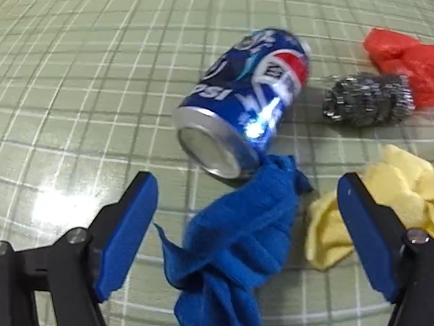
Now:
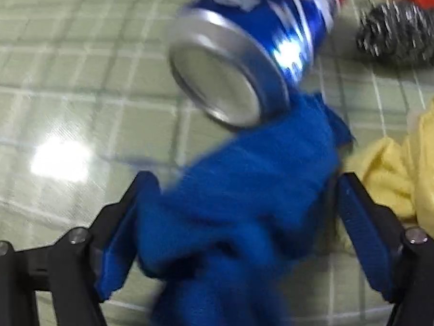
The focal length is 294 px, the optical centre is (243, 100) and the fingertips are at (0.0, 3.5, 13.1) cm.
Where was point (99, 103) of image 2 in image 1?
[129, 164]
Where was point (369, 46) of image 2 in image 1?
[333, 114]
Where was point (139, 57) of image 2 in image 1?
[156, 129]
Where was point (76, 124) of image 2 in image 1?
[112, 180]
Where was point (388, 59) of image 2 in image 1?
[350, 123]
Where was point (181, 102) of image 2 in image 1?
[188, 163]
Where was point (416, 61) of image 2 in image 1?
[374, 122]
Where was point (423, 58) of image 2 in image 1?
[379, 119]
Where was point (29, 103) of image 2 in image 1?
[70, 162]
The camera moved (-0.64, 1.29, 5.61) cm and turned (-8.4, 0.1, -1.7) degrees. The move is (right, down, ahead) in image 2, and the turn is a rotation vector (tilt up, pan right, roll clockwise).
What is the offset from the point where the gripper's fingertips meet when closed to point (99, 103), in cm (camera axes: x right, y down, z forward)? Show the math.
Same point in image 1: (129, 164)
Lens distortion: significant, but it mostly cancels in the depth
Corrected for the turn = (129, 164) rotated by (8.4, -0.1, 1.7) degrees = (129, 117)
Shift in x = 129 − 99 = 30 px
Pixels from centre = 129 − 243 = -114 px
Depth = (focal length × move right − pixels from centre × move ahead) / shift = (294 × (-0.64) − (-114) × 5.61) / 30 = (-188.16 − (-639.54)) / 30 = 451.38 / 30 = 15.0 cm
Right of the camera ≈ -8.0 cm
Down from the camera ≈ 0.2 cm
From the fingertips = (right, down, depth) − fingertips = (-8.0, 0.2, 15.0) − (0.0, 3.5, 13.1) = (-8.0, -3.3, 1.9) cm
Between the fingers? no
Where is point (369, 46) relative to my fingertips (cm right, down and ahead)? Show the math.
Same point in image 1: (333, 114)
Lens distortion: too large to triangulate
Depth by eye ≈ 16.0 cm
Right of the camera ≈ 7.4 cm
Down from the camera ≈ -3.2 cm
From the fingertips = (right, down, depth) − fingertips = (7.4, -3.2, 16.0) − (0.0, 3.5, 13.1) = (7.4, -6.7, 2.9) cm
Between the fingers? no
